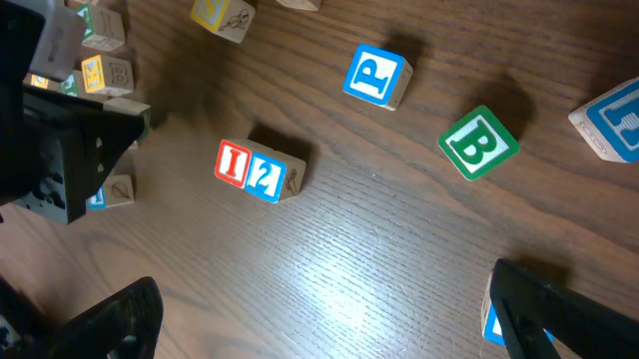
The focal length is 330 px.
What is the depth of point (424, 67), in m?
0.20
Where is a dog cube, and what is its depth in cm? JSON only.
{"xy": [107, 71], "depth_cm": 29.8}
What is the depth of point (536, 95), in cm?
18.0
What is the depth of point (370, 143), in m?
0.22
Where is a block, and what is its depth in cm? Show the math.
Pixel: (477, 144)
Opposite edges: (459, 120), (496, 166)
Size in pixels = sqrt((496 - 459)^2 + (166 - 120)^2) = 59 px
Physical size: about 3.0 cm
Depth = focal length * physical size / size in pixels = 330 * 3.0 / 59 = 16.8 cm
